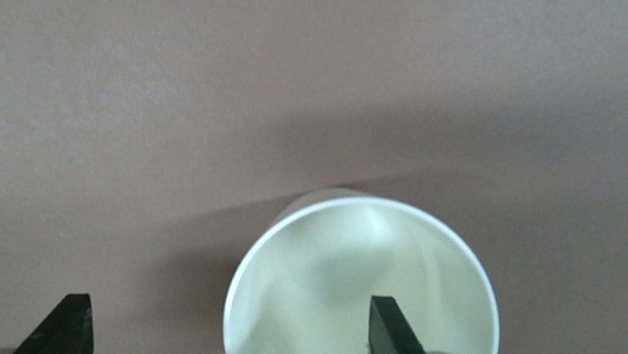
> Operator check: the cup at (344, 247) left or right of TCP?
right
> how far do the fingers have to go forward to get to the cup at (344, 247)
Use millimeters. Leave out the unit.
49
